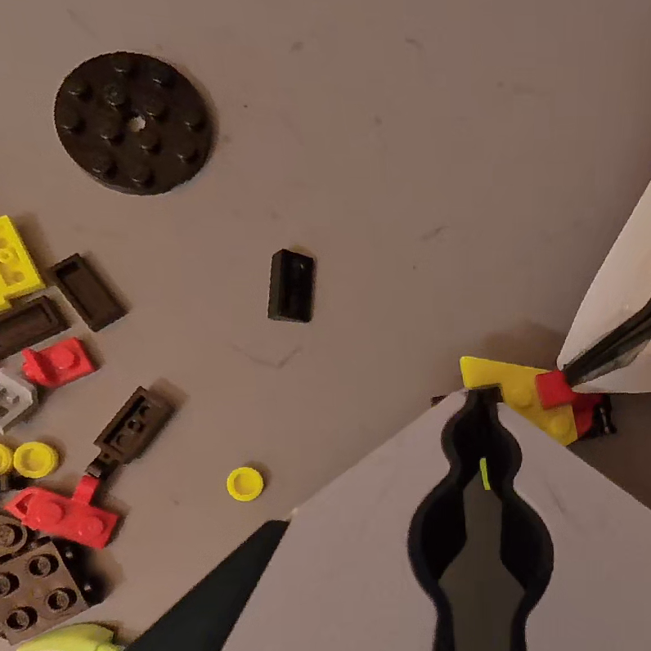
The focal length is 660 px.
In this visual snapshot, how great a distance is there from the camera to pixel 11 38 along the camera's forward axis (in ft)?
0.623

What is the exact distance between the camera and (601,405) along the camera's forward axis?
0.158 metres

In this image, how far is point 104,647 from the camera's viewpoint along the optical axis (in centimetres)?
14.7

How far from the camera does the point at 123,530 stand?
0.520ft

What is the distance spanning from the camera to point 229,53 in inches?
7.45

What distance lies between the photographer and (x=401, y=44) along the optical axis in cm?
19.0

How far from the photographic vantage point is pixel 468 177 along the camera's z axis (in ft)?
0.591

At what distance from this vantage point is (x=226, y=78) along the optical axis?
0.615ft
